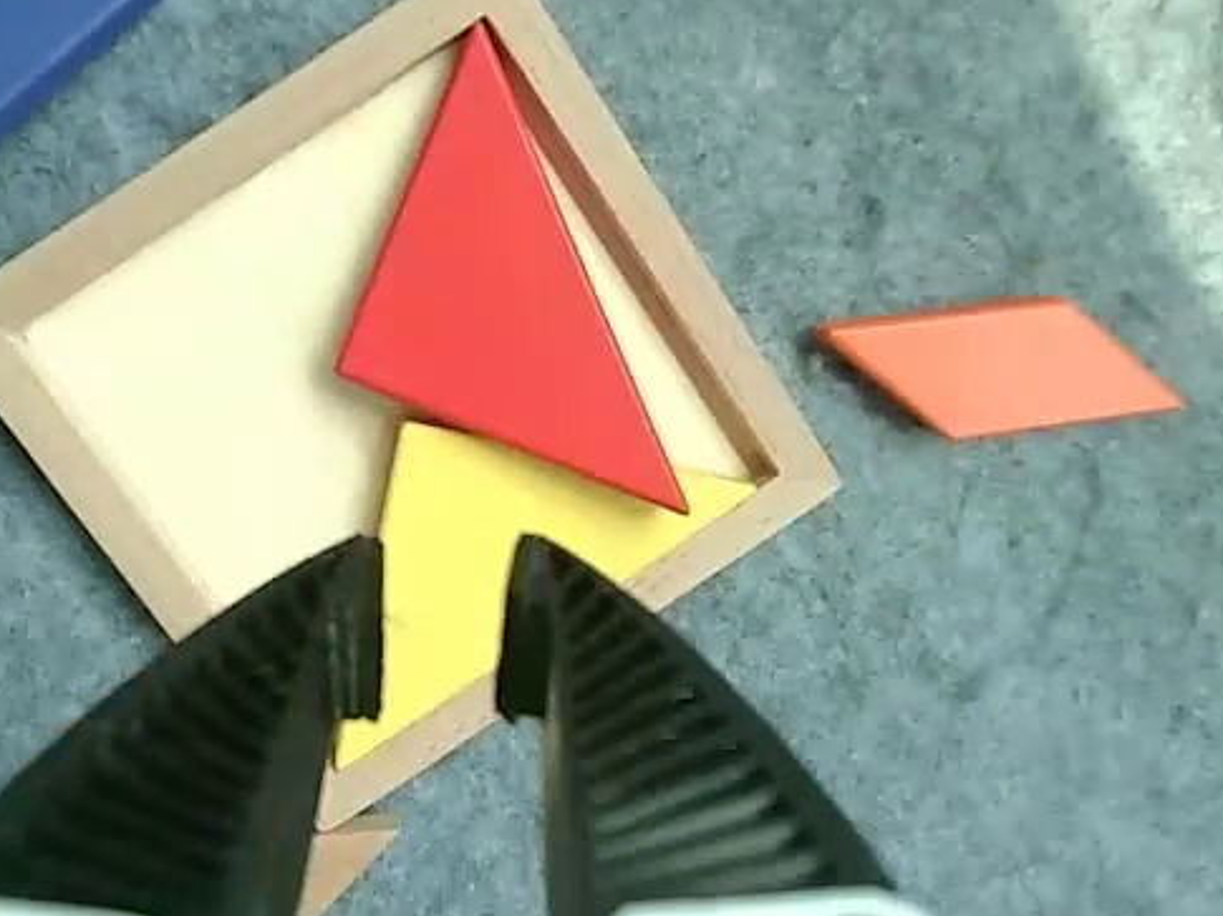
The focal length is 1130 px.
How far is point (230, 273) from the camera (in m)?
0.21
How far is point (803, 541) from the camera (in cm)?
22.7
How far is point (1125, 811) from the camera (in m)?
0.24
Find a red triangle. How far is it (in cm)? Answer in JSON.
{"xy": [480, 329], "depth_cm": 20.7}
